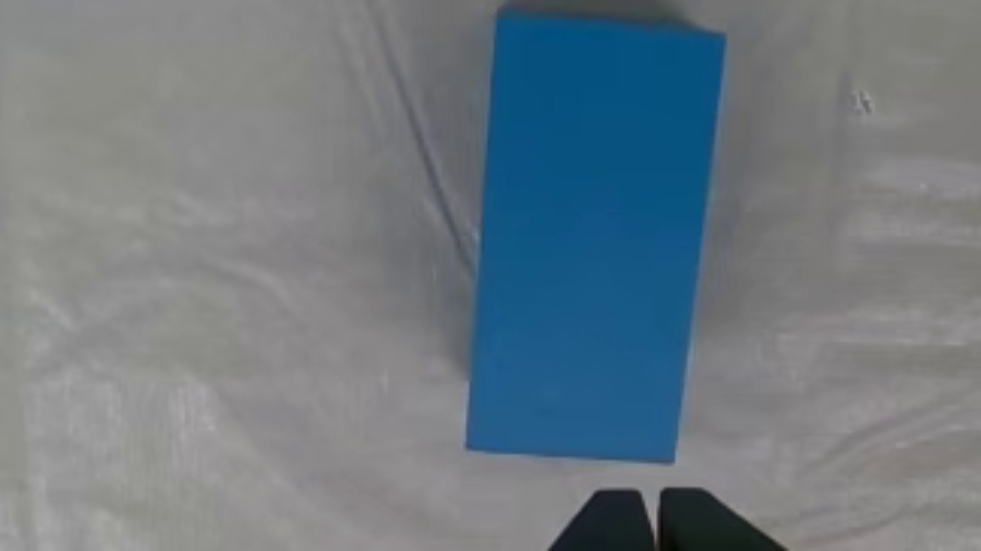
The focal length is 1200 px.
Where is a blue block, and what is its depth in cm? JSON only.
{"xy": [601, 104], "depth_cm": 20.7}
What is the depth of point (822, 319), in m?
0.259
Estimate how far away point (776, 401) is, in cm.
26.4
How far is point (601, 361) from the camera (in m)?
0.220
